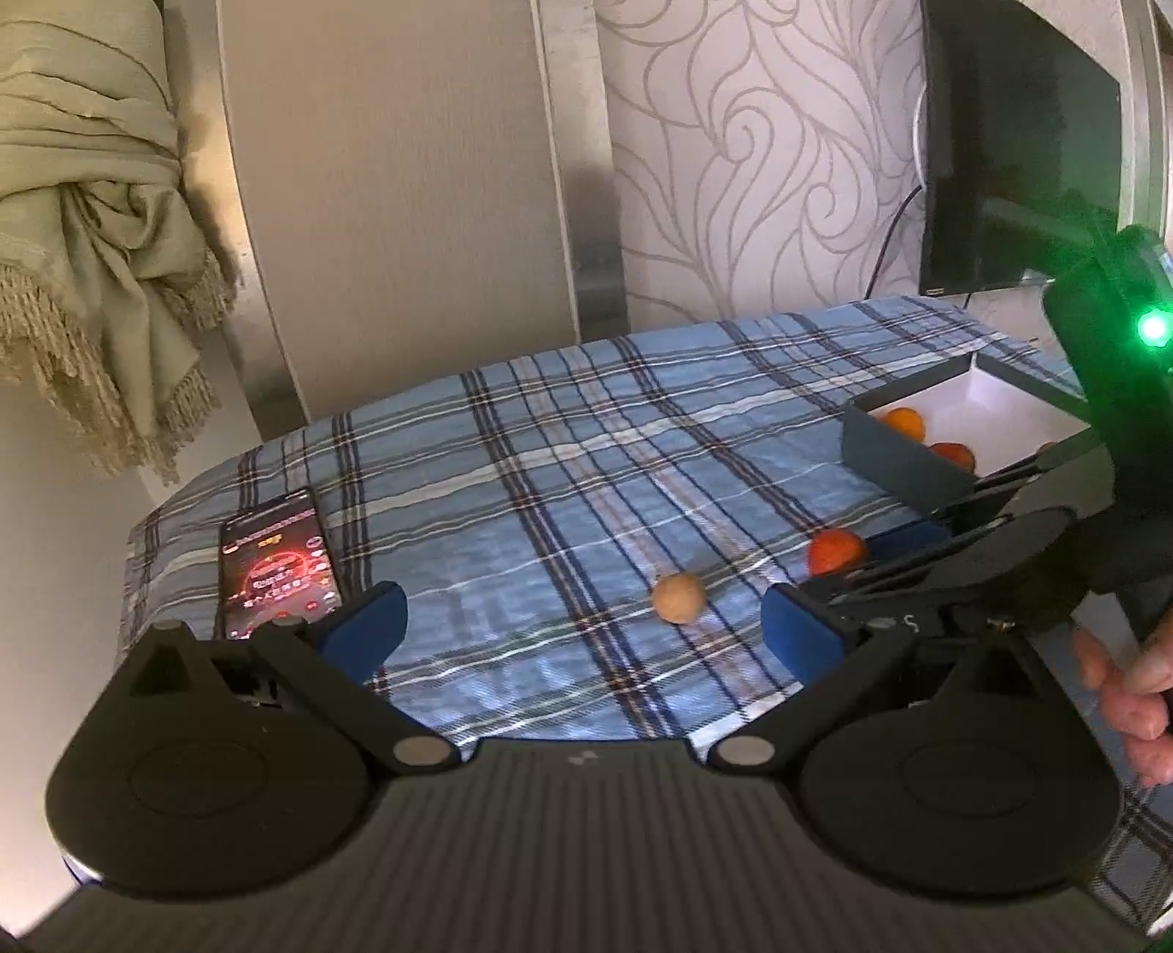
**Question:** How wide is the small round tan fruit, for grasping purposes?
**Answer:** Looks like 2.4 cm.

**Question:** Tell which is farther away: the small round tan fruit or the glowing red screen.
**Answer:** It would be the glowing red screen.

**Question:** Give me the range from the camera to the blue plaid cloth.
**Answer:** About 36.8 cm.

